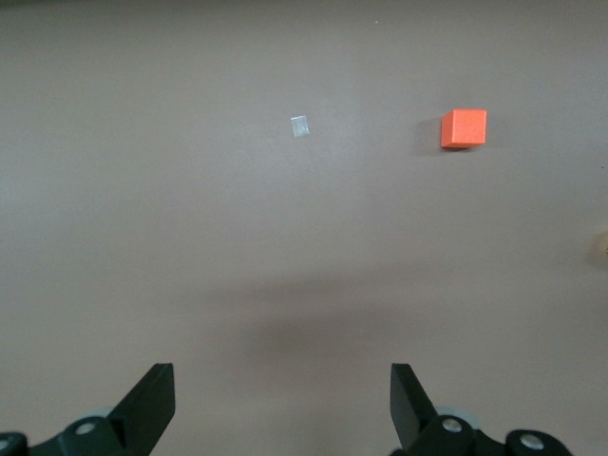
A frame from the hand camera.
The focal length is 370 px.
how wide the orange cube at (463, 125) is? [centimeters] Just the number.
6.0
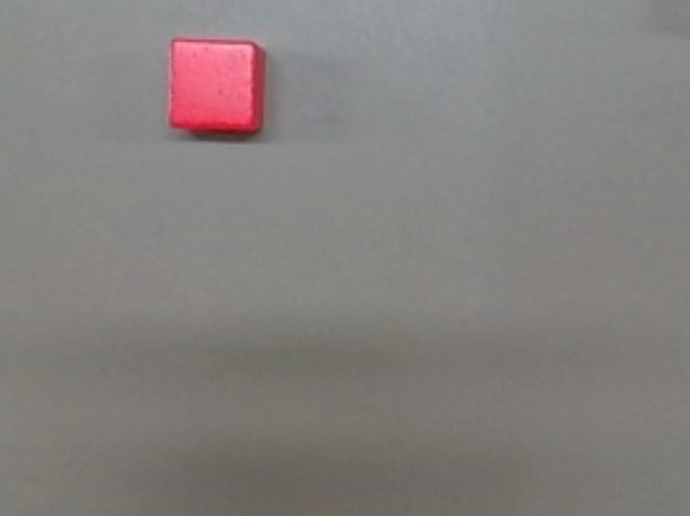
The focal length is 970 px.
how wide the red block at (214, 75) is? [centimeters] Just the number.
5.1
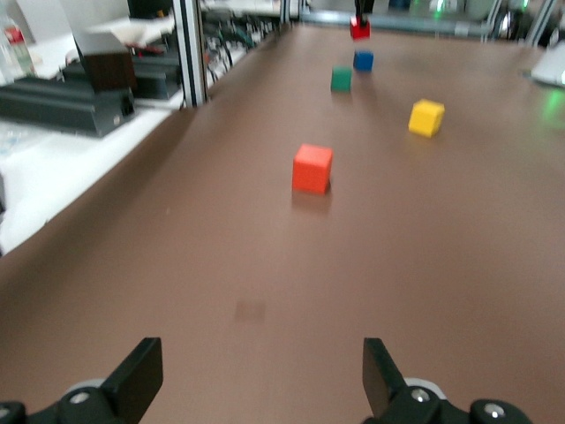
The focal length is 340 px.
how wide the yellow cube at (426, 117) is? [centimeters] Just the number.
6.0
